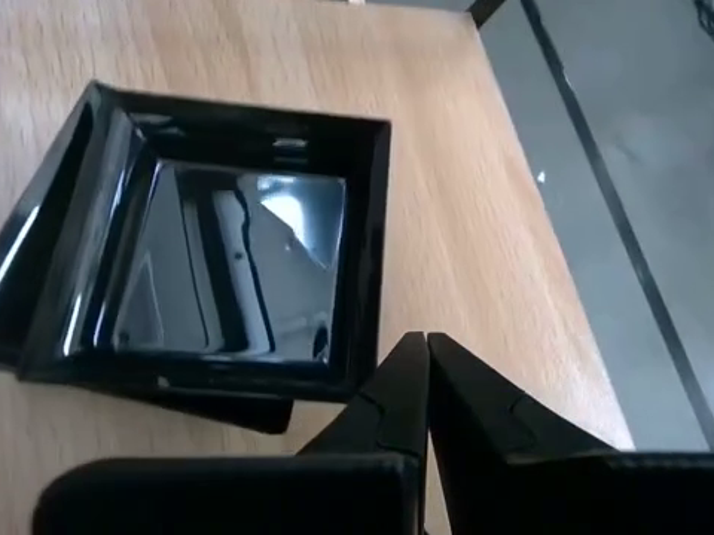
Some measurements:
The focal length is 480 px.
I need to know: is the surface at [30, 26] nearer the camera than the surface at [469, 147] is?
yes
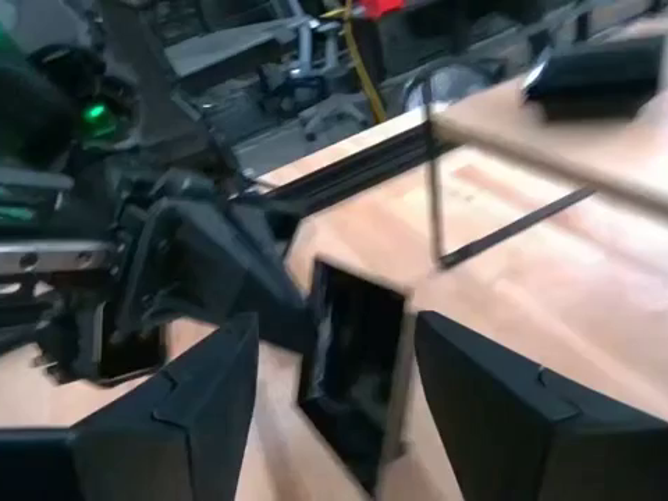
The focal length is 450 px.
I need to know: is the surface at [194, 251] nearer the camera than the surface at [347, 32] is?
yes
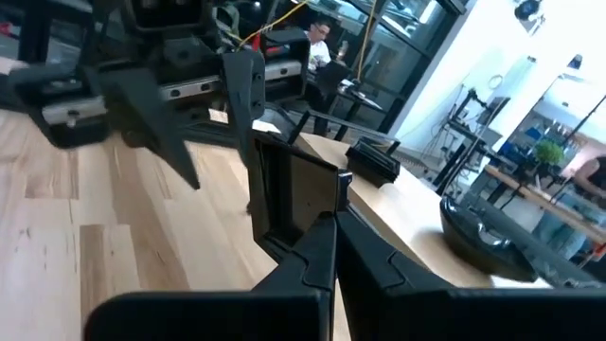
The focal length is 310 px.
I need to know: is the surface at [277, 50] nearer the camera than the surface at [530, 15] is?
yes
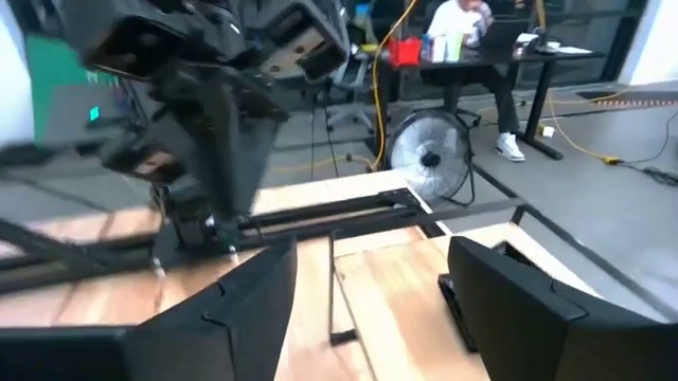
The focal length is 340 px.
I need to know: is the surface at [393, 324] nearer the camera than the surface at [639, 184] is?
yes
